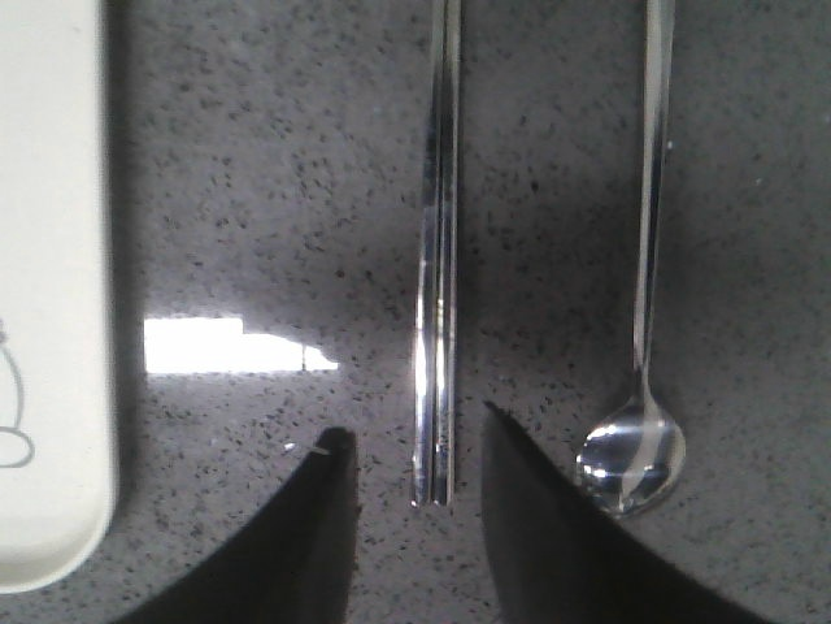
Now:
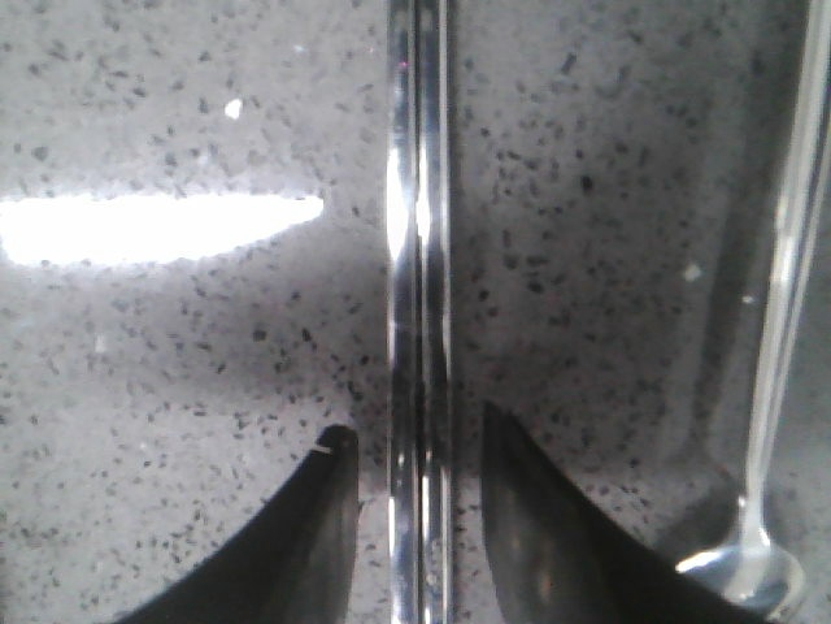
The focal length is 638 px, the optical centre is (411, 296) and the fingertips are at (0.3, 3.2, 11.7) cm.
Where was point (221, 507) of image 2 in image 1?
[302, 395]
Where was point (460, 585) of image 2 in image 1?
[459, 459]
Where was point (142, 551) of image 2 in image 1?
[245, 430]
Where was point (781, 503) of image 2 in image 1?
[668, 397]
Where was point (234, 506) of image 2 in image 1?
[311, 393]
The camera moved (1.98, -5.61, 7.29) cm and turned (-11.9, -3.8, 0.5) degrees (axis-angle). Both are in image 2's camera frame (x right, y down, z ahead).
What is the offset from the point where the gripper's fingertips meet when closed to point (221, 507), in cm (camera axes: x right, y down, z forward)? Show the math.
Same point in image 1: (302, 395)
Lens distortion: small
Corrected for the turn = (302, 395) rotated by (11.9, 3.8, -0.5) degrees = (346, 262)
Disparity in y = 262 − 507 = -245 px
Pixels from centre = 262 − 296 = -34 px
Depth = (focal length × move down − pixels from centre × move ahead) / disparity = (638 × (-5.61) − (-34) × 7.29) / (-245) = (-3579.18 − (-247.86)) / (-245) = -3331.32 / (-245) = 13.6 cm
Right of the camera = (x − centre x) × depth / focal length = (221 − 411) × 13.6 / 638 = -4.1 cm
Down from the camera = (y − centre y) × depth / focal length = (507 − 296) × 13.6 / 638 = 4.5 cm
From the fingertips = (right, down, depth) − fingertips = (-4.1, 4.5, 13.6) − (0.3, 3.2, 11.7) = (-4.4, 1.3, 1.9) cm
Between the fingers? maybe
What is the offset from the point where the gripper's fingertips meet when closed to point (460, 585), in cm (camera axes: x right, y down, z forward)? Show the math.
Same point in image 1: (459, 459)
Lens distortion: small
Corrected for the turn = (459, 459) rotated by (11.9, 3.8, -0.5) degrees = (501, 323)
Disparity in y = 323 − 585 = -262 px
Pixels from centre = 323 − 296 = 27 px
Depth = (focal length × move down − pixels from centre × move ahead) / disparity = (638 × (-5.61) − 27 × 7.29) / (-262) = (-3579.18 − 196.83) / (-262) = -3776.01 / (-262) = 14.4 cm
Right of the camera = (x − centre x) × depth / focal length = (460 − 411) × 14.4 / 638 = 1.1 cm
Down from the camera = (y − centre y) × depth / focal length = (585 − 296) × 14.4 / 638 = 6.5 cm
From the fingertips = (right, down, depth) − fingertips = (1.1, 6.5, 14.4) − (0.3, 3.2, 11.7) = (0.8, 3.3, 2.7) cm
Between the fingers? no
